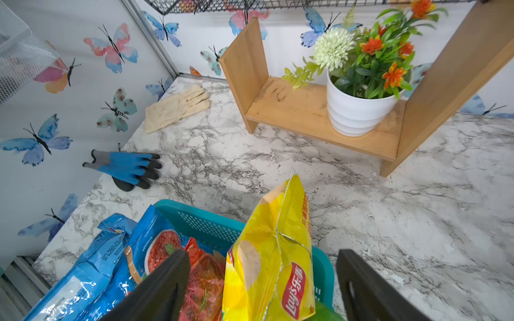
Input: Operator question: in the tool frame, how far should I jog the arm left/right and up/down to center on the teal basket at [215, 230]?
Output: 8.9cm left; 19.1cm down
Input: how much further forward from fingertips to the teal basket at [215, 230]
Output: about 19.9cm
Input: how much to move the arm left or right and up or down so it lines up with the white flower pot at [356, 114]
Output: 16.5cm right; 1.5cm up
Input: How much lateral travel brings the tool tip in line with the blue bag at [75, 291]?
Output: 23.3cm left
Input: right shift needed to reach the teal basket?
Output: nope
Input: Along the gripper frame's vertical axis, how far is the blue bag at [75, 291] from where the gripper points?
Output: 15.4cm down
